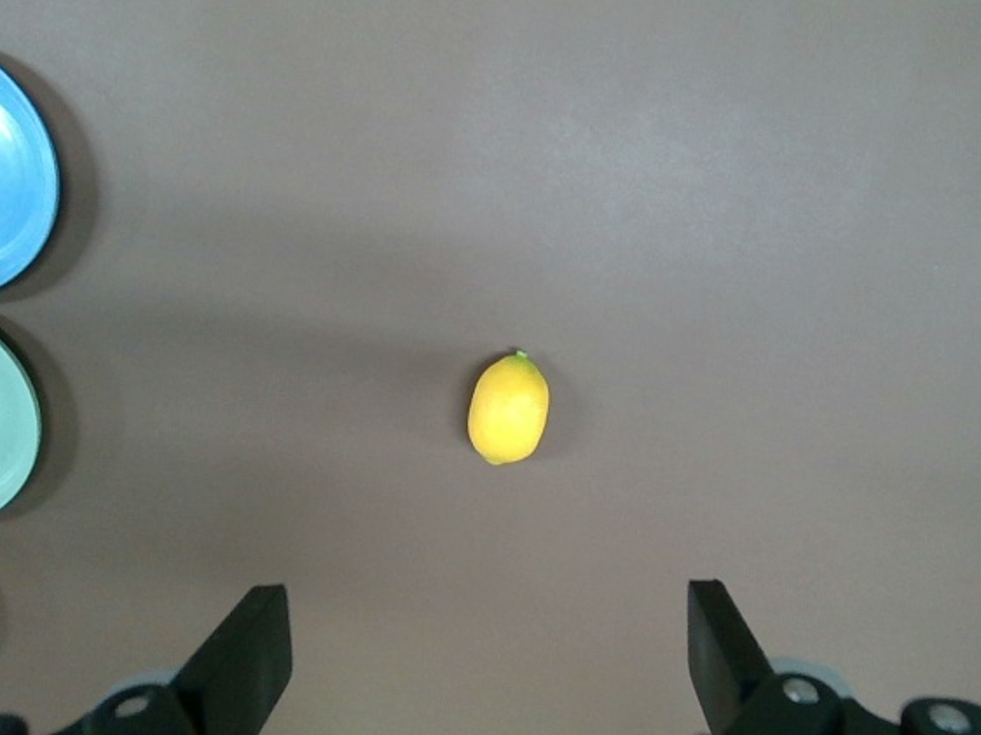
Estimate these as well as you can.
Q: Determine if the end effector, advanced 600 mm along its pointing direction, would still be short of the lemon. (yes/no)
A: no
